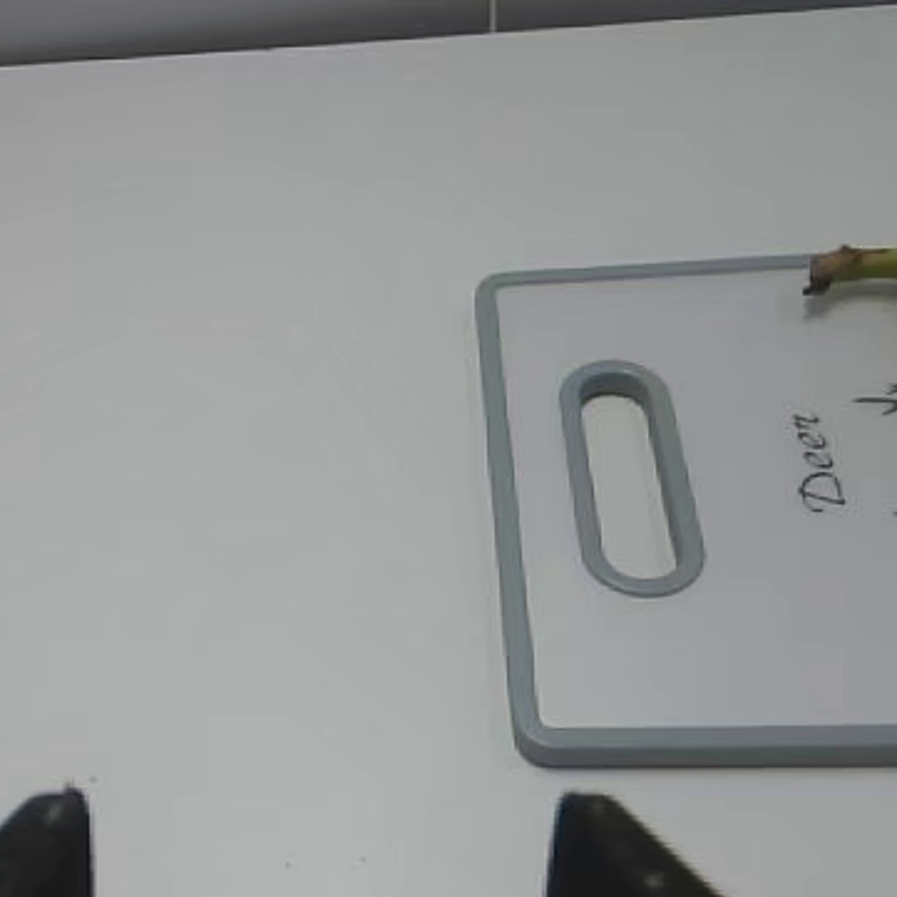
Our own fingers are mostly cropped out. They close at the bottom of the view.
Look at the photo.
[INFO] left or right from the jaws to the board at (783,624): Right
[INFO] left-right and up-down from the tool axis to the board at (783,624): Right by 0.154 metres / down by 0.086 metres
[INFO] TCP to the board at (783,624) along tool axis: 0.262 metres
